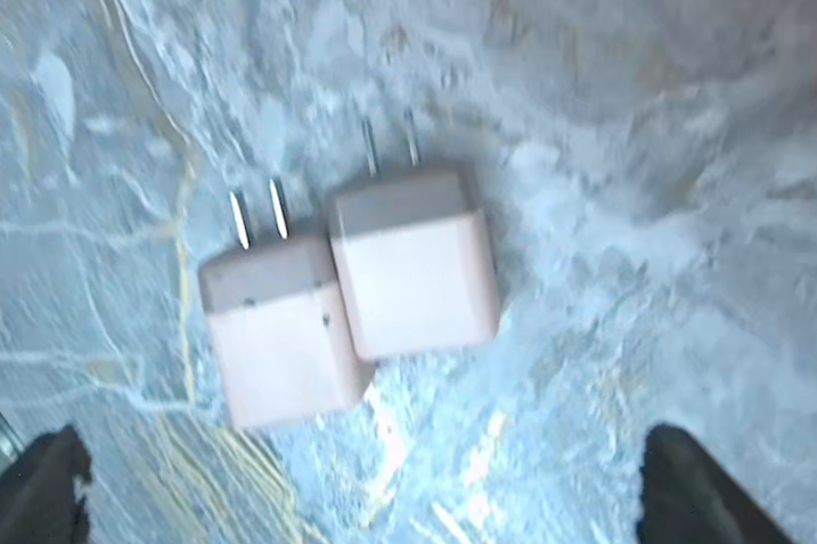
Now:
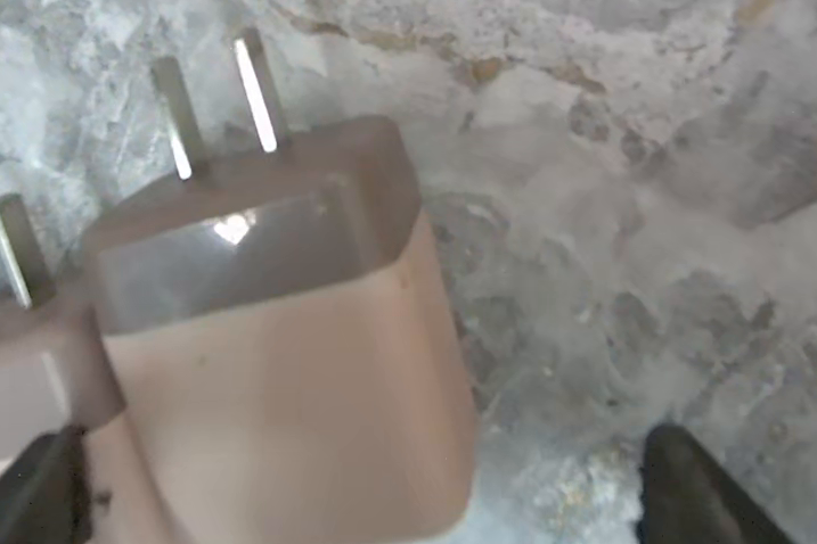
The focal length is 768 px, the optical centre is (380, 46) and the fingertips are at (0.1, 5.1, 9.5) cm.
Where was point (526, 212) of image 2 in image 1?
[531, 211]
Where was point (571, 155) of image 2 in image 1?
[554, 184]
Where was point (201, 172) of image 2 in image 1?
[379, 173]
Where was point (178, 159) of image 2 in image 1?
[370, 166]
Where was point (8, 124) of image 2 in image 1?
[264, 147]
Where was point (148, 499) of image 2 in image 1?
[345, 321]
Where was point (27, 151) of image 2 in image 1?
[273, 162]
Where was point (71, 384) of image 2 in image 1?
[315, 263]
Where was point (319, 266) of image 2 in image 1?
[444, 210]
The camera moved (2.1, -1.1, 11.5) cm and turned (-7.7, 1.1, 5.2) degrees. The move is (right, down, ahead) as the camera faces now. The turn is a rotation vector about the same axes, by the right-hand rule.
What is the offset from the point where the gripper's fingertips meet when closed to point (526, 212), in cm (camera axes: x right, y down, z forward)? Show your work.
Same point in image 1: (531, 211)
Lens distortion: small
Without the rotation = (531, 211) rotated by (7.7, -1.1, -5.2) degrees = (523, 92)
Disparity in y = 92 - 212 = -120 px
Pixels from centre = 92 - 46 = 46 px
Depth = (focal length × move down - pixels from centre × move ahead) / disparity = (768 × (-1.1) - 46 × 11.5) / (-120) = (-844.8 - 529) / (-120) = -1373.8 / (-120) = 11.4 cm
Right of the camera ≈ 2.2 cm
Down from the camera ≈ 2.3 cm
Offset = (right, down, depth) - fingertips = (2.2, 2.3, 11.4) - (0.1, 5.1, 9.5) = (2.1, -2.8, 1.9) cm
Between the fingers? no
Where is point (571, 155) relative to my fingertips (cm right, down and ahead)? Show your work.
Same point in image 1: (554, 184)
Lens distortion: small, but non-square pixels can throw off triangulation
Depth ≈ 10.4 cm
Right of the camera = (x - centre x) × depth / focal length = (571 - 380) × 10.4 / 768 = 2.6 cm
Down from the camera = (y - centre y) × depth / focal length = (155 - 46) × 10.4 / 768 = 1.5 cm
Offset = (right, down, depth) - fingertips = (2.6, 1.5, 10.4) - (0.1, 5.1, 9.5) = (2.5, -3.6, 0.9) cm
Between the fingers? no
